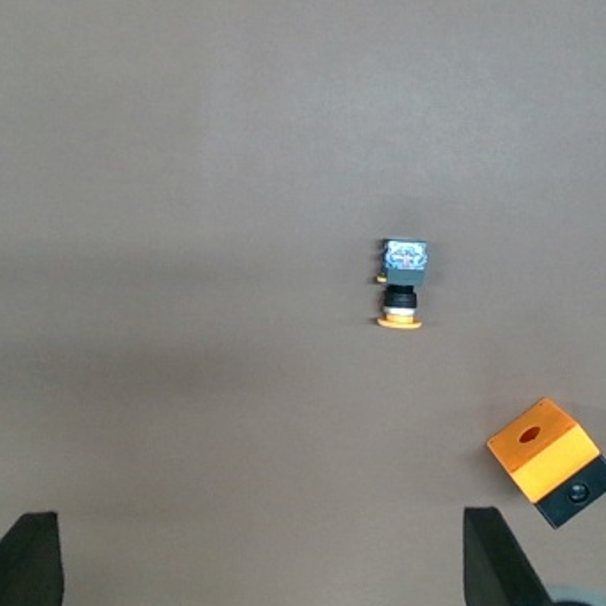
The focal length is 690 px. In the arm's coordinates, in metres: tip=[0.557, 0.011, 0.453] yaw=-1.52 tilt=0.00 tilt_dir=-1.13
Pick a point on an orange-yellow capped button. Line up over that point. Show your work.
Orange-yellow capped button: at (401, 287)
Spot straight below the gripper: (289, 280)
Gap right in the image ≈ 0.098 m
Gap up in the image ≈ -0.005 m
Image right, in the arm's axes = (cos(yaw), sin(yaw)) = (cos(-1.52), sin(-1.52)) = (0.051, -0.999)
Image up, in the arm's axes = (-sin(yaw), cos(yaw)) = (0.999, 0.051)
Move = gap right × image right + gap up × image up = 0.098 × (0.051, -0.999) + (-0.005) × (0.999, 0.051) = (0.000, -0.098) m
Target = tip + move = (0.557, 0.011) + (0.000, -0.098) = (0.557, -0.087) m
Length of the move = √(0.000² + (-0.098)²) = 0.098 m
Lined up before moving (within 0.02 m)? 0.098 ≥ 0.02, so no
